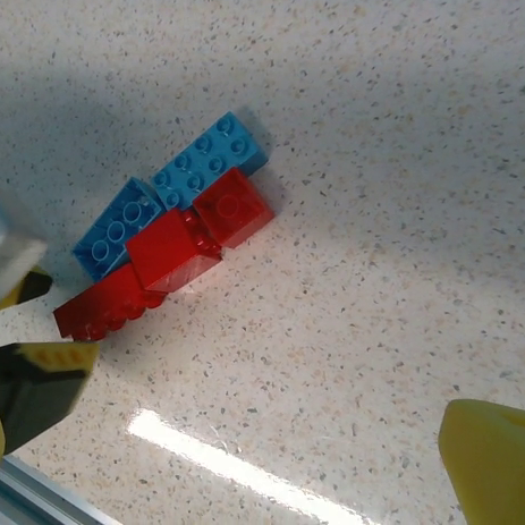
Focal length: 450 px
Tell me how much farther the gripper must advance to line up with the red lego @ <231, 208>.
0.160m
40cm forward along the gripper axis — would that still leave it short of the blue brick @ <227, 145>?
no
